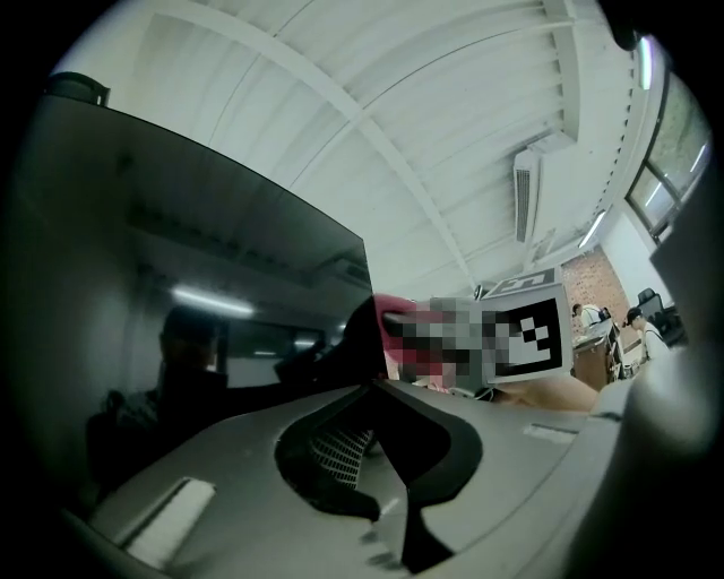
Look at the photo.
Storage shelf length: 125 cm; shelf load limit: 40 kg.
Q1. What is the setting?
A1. It is an indoor workspace with a white ceiling and people in the background.

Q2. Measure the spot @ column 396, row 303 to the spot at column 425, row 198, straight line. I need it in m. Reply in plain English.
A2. About 1.69m.

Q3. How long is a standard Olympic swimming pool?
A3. 50 metres

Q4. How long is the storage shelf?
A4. 125 cm

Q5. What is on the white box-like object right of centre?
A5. A black-and-white square marker

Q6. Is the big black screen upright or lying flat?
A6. Upright

